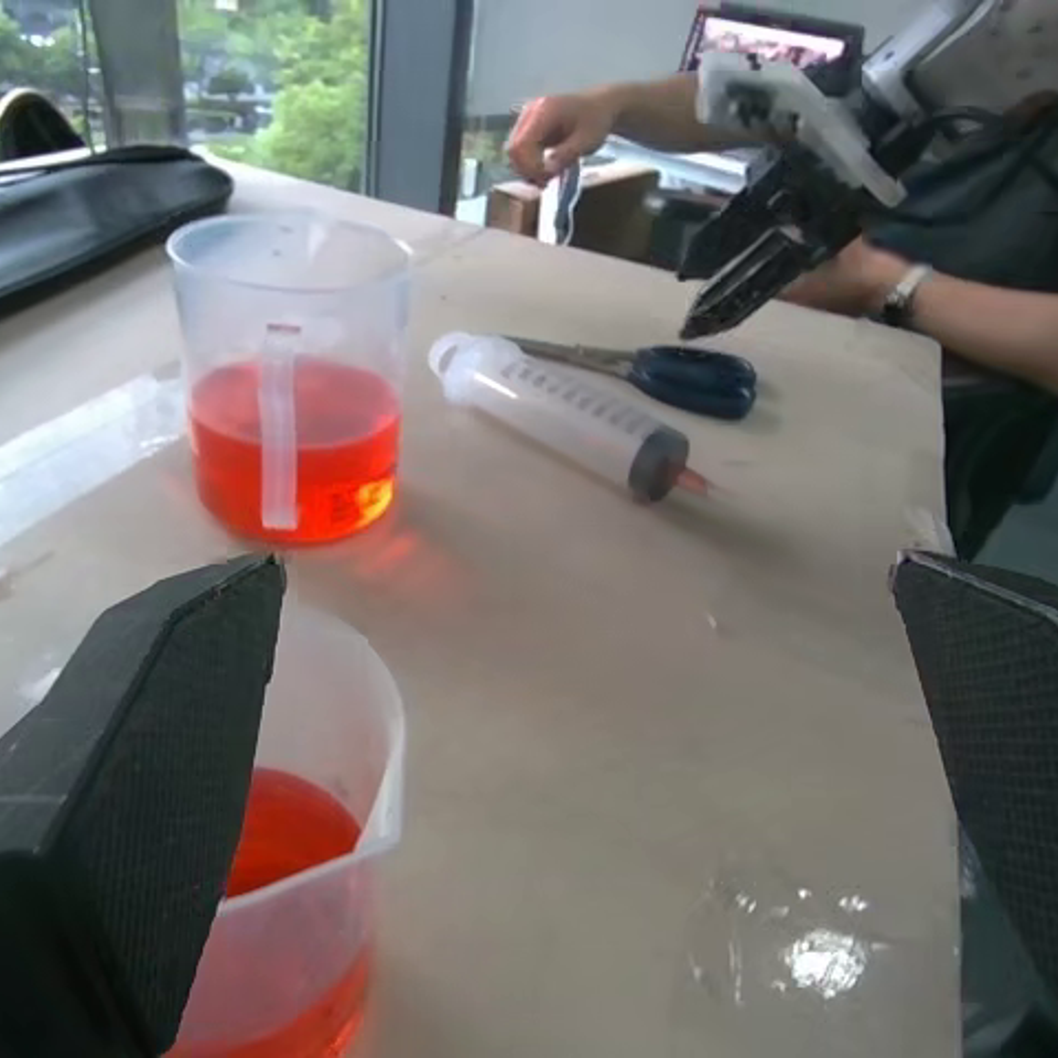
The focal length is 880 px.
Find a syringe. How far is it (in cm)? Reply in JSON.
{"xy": [536, 397], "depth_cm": 42.4}
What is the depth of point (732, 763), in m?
0.27
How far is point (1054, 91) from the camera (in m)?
0.35
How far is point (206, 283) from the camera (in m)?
0.30
